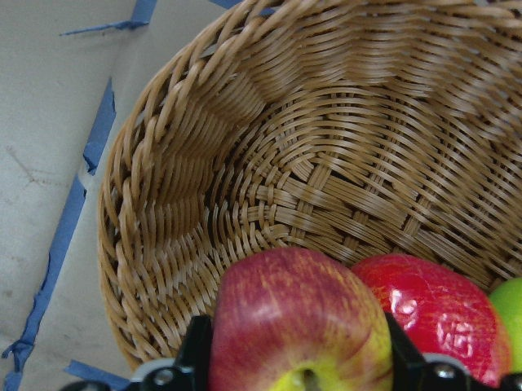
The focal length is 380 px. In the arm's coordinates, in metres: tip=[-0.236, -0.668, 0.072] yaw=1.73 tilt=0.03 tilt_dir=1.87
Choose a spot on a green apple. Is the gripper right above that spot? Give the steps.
Green apple: at (506, 297)
Where the gripper would land: (291, 334)
Offset right in the picture ≈ 0.114 m
Offset up in the picture ≈ 0.002 m
Picture right, in the arm's axes = (cos(yaw), sin(yaw)) = (cos(1.73), sin(1.73)) = (-0.159, 0.987)
Picture up, in the arm's axes = (-sin(yaw), cos(yaw)) = (-0.987, -0.159)
Move = offset right × picture right + offset up × picture up = 0.114 × (-0.159, 0.987) + 0.002 × (-0.987, -0.159) = (-0.020, 0.112) m
Goal = tip + move = (-0.236, -0.668) + (-0.020, 0.112) = (-0.256, -0.556) m
Length of the move = √((-0.020)² + 0.112²) = 0.114 m
Lined up (within 0.02 m)? 0.114 ≥ 0.02, so no
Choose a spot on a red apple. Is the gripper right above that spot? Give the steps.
Red apple: at (296, 318)
Where the gripper would land: (291, 334)
Offset right in the picture ≈ -0.001 m
Offset up in the picture ≈ 0.023 m
Picture right, in the arm's axes = (cos(yaw), sin(yaw)) = (cos(1.73), sin(1.73)) = (-0.159, 0.987)
Picture up, in the arm's axes = (-sin(yaw), cos(yaw)) = (-0.987, -0.159)
Move = offset right × picture right + offset up × picture up = -0.001 × (-0.159, 0.987) + 0.023 × (-0.987, -0.159) = (-0.023, -0.005) m
Goal = tip + move = (-0.236, -0.668) + (-0.023, -0.005) = (-0.259, -0.673) m
Length of the move = √((-0.023)² + (-0.005)²) = 0.024 m
Lined up (within 0.02 m)? 0.024 ≥ 0.02, so no
